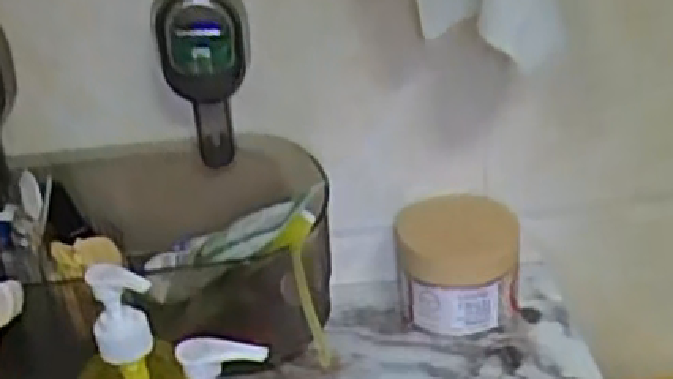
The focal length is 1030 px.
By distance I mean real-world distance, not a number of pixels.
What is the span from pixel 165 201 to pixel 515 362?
315 millimetres

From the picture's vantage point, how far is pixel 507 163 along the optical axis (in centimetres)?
83.7

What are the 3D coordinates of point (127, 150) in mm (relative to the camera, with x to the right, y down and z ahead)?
(-159, -29, 824)

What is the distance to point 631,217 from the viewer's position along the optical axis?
86.3cm

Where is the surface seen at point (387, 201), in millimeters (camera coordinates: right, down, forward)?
(44, 10, 861)

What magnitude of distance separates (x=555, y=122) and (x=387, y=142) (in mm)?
134

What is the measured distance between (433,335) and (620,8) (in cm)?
28.6

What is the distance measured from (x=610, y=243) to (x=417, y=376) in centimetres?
23.1

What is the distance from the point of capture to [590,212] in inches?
33.56

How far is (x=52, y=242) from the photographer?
2.576 feet

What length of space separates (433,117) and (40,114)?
0.968ft

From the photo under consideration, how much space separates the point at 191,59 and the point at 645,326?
48.0cm

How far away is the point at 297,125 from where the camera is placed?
85.8cm

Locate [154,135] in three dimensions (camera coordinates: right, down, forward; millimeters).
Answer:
(-138, -41, 818)

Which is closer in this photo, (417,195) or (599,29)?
(599,29)

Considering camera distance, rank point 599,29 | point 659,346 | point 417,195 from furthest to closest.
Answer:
point 659,346 → point 417,195 → point 599,29

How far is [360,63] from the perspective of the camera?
0.856 meters

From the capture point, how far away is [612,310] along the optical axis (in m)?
0.924

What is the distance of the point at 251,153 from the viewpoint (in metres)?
0.819

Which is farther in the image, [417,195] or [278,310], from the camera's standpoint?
[417,195]

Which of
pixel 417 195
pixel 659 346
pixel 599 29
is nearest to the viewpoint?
pixel 599 29

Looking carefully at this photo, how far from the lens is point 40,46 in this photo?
767 mm
